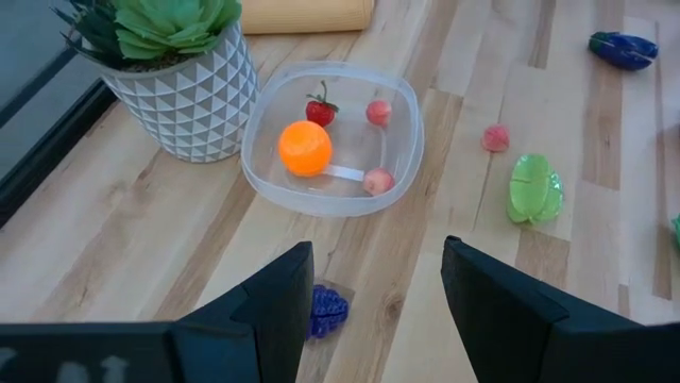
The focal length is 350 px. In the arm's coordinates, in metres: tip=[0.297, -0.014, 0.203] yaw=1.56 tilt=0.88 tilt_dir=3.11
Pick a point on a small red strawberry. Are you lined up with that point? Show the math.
Small red strawberry: at (320, 111)
Going straight down, the gripper lands at: (350, 343)
Offset right in the image ~ -0.031 m
Offset up in the image ~ 0.224 m
Image right, in the arm's axes = (cos(yaw), sin(yaw)) = (cos(1.56), sin(1.56)) = (0.011, 1.000)
Image up, in the arm's axes = (-sin(yaw), cos(yaw)) = (-1.000, 0.011)
Move = offset right * image right + offset up * image up = -0.031 * (0.011, 1.000) + 0.224 * (-1.000, 0.011) = (-0.224, -0.029) m
Goal = tip + move = (0.297, -0.014) + (-0.224, -0.029) = (0.073, -0.043) m
Distance to move = sqrt((-0.224)**2 + (-0.029)**2) = 0.226 m
Lined up (within 0.02 m)? 0.226 >= 0.02, so no
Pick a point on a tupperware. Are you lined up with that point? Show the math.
Tupperware: at (372, 147)
Going straight down, the gripper lands at: (350, 343)
Offset right in the image ~ 0.026 m
Offset up in the image ~ 0.199 m
Image right, in the arm's axes = (cos(yaw), sin(yaw)) = (cos(1.56), sin(1.56)) = (0.011, 1.000)
Image up, in the arm's axes = (-sin(yaw), cos(yaw)) = (-1.000, 0.011)
Move = offset right * image right + offset up * image up = 0.026 * (0.011, 1.000) + 0.199 * (-1.000, 0.011) = (-0.199, 0.028) m
Goal = tip + move = (0.297, -0.014) + (-0.199, 0.028) = (0.098, 0.014) m
Distance to move = sqrt((-0.199)**2 + 0.028**2) = 0.201 m
Lined up (within 0.02 m)? 0.201 >= 0.02, so no
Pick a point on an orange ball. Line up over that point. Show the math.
Orange ball: at (305, 148)
Going straight down, the gripper lands at: (350, 343)
Offset right in the image ~ -0.043 m
Offset up in the image ~ 0.164 m
Image right, in the arm's axes = (cos(yaw), sin(yaw)) = (cos(1.56), sin(1.56)) = (0.011, 1.000)
Image up, in the arm's axes = (-sin(yaw), cos(yaw)) = (-1.000, 0.011)
Move = offset right * image right + offset up * image up = -0.043 * (0.011, 1.000) + 0.164 * (-1.000, 0.011) = (-0.164, -0.041) m
Goal = tip + move = (0.297, -0.014) + (-0.164, -0.041) = (0.133, -0.055) m
Distance to move = sqrt((-0.164)**2 + (-0.041)**2) = 0.169 m
Already lined up (within 0.02 m)? 0.169 >= 0.02, so no
